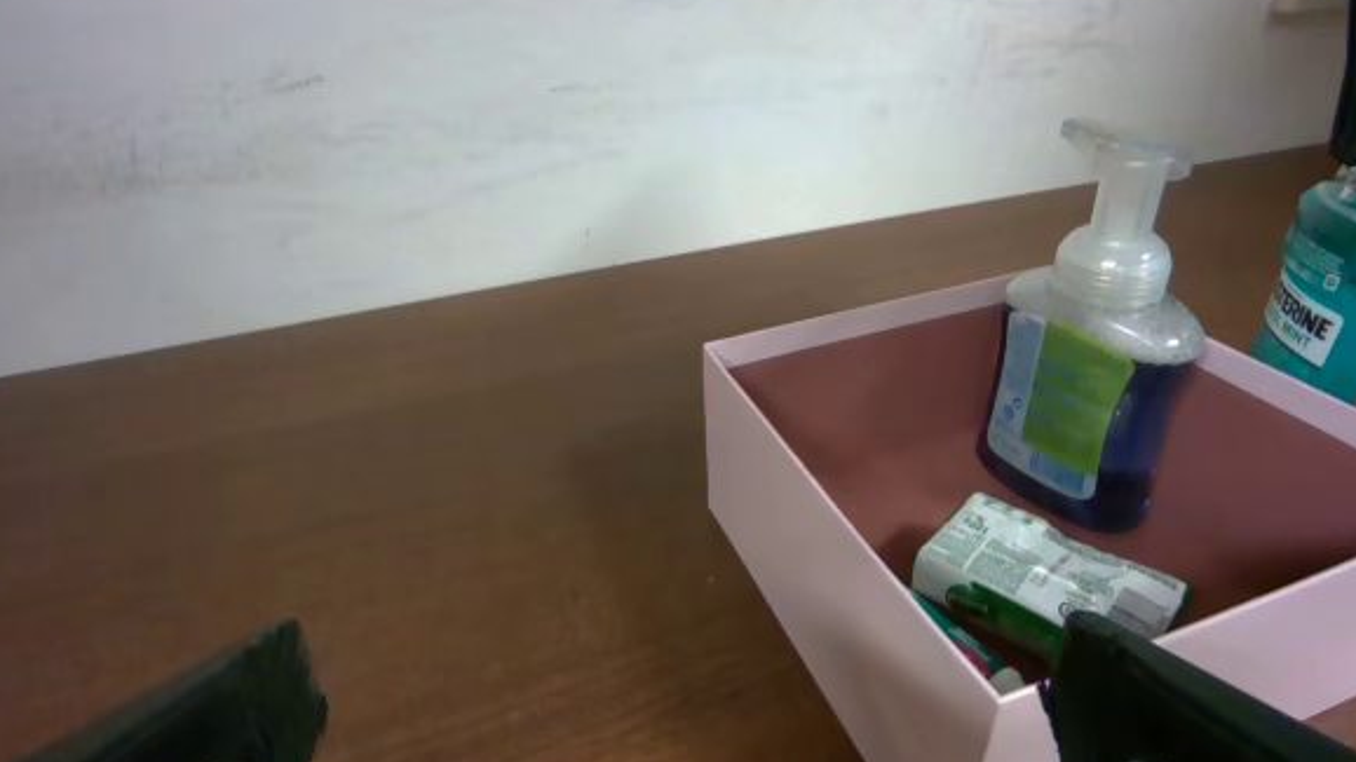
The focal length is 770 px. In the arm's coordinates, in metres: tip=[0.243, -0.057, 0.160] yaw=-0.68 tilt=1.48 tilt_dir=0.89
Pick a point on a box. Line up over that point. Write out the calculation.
Box: at (1289, 526)
Spot straight below the gripper: below the image
Error right in the image ~ 0.223 m
Error up in the image ~ 0.154 m
Image right, in the arm's axes = (cos(yaw), sin(yaw)) = (cos(-0.68), sin(-0.68)) = (0.778, -0.629)
Image up, in the arm's axes = (-sin(yaw), cos(yaw)) = (0.629, 0.778)
Move = error right * image right + error up * image up = 0.223 * (0.778, -0.629) + 0.154 * (0.629, 0.778) = (0.270, -0.020) m
New position = tip + move = (0.243, -0.057) + (0.270, -0.020) = (0.513, -0.077) m
Distance to move = sqrt(0.270**2 + (-0.020)**2) = 0.271 m
Already lined up (within 0.02 m)? 0.271 >= 0.02, so no
